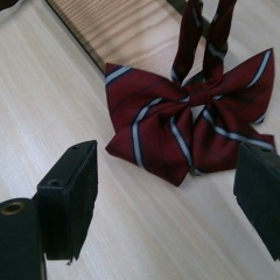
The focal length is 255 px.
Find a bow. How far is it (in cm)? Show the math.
Location: (192, 130)
Edge pixels: (106, 93), (271, 93)
Size in pixels = 271 - 106 = 165 px
Physical size ≈ 12.8 cm
Distance from the camera = focal length · physical size / size in pixels = 255 · 12.8 / 165 = 19.8 cm
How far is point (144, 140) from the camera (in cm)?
18.5
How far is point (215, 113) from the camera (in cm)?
19.3
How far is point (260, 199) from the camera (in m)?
0.09
